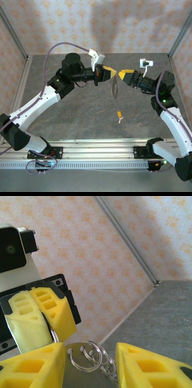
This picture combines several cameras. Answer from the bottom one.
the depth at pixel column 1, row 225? around 14.7 centimetres
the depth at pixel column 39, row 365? around 7.1 centimetres
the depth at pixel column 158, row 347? around 55.1 centimetres
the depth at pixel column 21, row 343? around 11.3 centimetres
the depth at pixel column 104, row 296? around 87.5 centimetres
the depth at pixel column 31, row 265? around 17.2 centimetres
